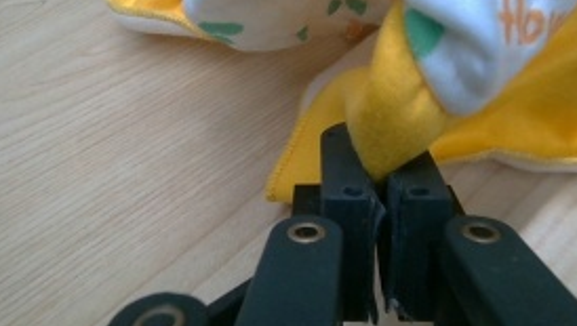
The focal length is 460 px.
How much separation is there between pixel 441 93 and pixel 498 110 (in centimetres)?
6.1

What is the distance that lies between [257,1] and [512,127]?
0.083m

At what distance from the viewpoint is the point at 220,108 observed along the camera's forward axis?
163mm

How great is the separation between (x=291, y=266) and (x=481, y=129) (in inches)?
3.52

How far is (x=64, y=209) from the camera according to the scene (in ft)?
0.494

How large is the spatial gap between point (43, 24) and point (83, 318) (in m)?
0.138

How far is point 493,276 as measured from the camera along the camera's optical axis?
62 millimetres

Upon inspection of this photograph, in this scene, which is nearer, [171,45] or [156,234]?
[156,234]

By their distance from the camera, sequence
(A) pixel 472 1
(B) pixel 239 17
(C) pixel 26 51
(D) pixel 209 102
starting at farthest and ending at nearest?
(C) pixel 26 51, (D) pixel 209 102, (B) pixel 239 17, (A) pixel 472 1

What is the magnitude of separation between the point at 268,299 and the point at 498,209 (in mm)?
91

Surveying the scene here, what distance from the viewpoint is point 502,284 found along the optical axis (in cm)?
6.0

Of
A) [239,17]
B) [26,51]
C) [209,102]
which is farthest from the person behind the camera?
[26,51]

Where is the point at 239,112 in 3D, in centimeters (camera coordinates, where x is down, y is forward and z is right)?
(-1.8, 16.0, -1.7)

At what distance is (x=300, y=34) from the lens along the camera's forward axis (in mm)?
149

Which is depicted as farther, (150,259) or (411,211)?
(150,259)

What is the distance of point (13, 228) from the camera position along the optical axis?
150 mm

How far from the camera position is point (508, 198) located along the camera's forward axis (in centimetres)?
12.7

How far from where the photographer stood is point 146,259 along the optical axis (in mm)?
136

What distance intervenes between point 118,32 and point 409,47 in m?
0.152

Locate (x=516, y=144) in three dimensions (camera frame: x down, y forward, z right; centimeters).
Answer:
(-0.6, 13.0, 6.7)

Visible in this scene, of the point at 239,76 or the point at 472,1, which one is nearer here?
the point at 472,1

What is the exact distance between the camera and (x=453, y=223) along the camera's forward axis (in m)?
0.073

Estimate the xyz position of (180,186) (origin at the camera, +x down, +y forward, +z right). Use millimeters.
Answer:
(7, 148, -34)
